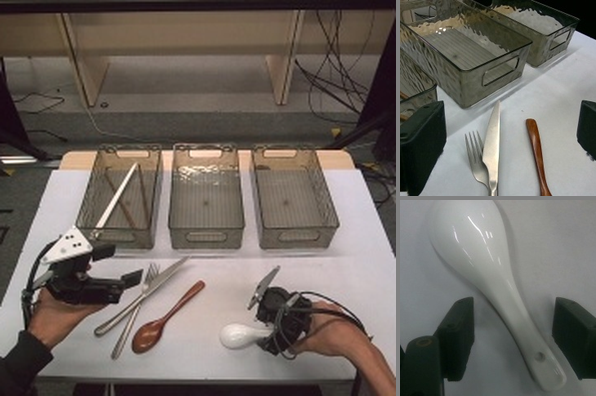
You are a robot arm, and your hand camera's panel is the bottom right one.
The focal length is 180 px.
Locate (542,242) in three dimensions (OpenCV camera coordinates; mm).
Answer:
(28, -35, 110)

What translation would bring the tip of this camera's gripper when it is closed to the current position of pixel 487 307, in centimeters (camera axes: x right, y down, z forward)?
(-1.5, -0.1, 0.1)

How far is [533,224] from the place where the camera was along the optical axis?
0.110m

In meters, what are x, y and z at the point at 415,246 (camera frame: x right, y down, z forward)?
(-0.053, -0.033, 0.113)

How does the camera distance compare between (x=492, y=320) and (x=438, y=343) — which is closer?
(x=438, y=343)

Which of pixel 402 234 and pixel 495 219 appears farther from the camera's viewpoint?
pixel 402 234

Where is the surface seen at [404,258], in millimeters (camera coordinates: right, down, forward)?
(-60, -25, 113)

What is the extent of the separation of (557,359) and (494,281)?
64 millimetres

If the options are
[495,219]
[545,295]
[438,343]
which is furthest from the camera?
[545,295]

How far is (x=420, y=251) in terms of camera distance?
0.113 meters

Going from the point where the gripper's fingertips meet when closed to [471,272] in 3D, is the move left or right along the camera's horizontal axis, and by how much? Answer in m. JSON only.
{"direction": "left", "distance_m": 0.025}

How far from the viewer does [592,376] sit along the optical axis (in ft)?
0.230

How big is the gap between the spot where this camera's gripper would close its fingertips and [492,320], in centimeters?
1.4

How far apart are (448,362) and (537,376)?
0.066 metres

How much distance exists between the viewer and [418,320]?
116 millimetres

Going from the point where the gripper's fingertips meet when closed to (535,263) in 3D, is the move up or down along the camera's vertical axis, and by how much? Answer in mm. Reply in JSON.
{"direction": "up", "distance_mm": 28}

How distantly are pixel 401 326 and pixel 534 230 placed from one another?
0.348ft

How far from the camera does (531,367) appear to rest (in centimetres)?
11.1

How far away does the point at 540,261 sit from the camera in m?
0.111

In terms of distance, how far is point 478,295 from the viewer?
114 mm

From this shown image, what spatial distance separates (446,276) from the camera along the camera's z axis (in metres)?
0.113

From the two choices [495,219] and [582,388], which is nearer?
[495,219]

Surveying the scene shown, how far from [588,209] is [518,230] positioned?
0.045 m

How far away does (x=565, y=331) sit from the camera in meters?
0.082

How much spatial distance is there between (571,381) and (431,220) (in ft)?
0.446

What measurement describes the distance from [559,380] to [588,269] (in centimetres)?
7.1

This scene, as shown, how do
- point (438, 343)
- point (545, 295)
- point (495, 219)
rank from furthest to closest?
point (545, 295)
point (495, 219)
point (438, 343)
